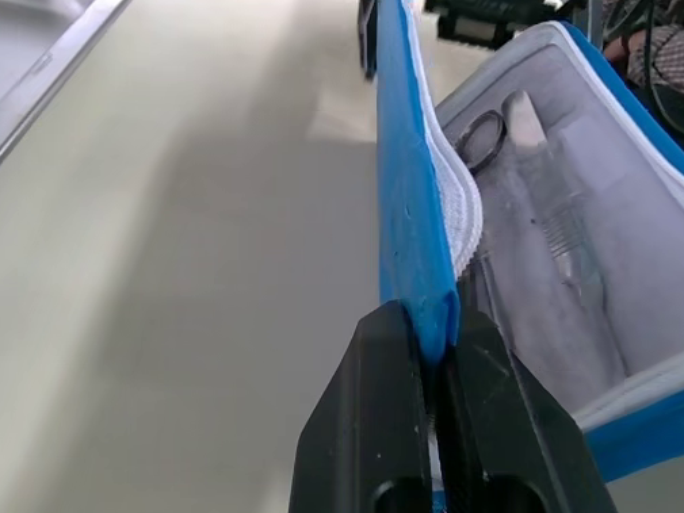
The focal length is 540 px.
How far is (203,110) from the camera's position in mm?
251

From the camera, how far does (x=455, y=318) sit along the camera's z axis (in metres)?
0.073

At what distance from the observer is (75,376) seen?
145 mm

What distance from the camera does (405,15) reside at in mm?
142

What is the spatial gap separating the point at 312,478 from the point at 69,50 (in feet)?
0.657

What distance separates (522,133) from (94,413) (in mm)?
159

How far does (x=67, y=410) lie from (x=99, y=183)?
3.72 inches

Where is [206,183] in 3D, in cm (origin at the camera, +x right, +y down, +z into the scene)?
(-5.3, -2.9, 21.3)

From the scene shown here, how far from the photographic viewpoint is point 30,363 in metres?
0.147

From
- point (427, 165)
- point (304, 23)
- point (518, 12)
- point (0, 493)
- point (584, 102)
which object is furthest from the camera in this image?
point (304, 23)

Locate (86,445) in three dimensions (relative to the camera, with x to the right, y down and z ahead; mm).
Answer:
(-64, 47, 134)

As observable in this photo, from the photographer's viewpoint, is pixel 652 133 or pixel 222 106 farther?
pixel 222 106

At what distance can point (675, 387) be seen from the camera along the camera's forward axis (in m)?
0.099

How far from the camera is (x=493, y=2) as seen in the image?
23.2 cm

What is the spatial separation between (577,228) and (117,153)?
0.175 metres

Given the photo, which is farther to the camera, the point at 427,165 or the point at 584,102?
the point at 584,102

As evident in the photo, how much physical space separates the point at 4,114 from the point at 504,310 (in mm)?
164

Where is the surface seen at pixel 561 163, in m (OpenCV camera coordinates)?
(0.069, -0.029, 0.163)

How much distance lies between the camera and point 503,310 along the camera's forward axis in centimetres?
15.9

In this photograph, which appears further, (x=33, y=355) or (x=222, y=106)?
(x=222, y=106)

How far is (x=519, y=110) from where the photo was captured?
18.9cm

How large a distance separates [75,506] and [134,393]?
0.030 metres

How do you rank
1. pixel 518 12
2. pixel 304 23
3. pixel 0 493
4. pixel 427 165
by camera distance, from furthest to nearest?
pixel 304 23
pixel 518 12
pixel 0 493
pixel 427 165
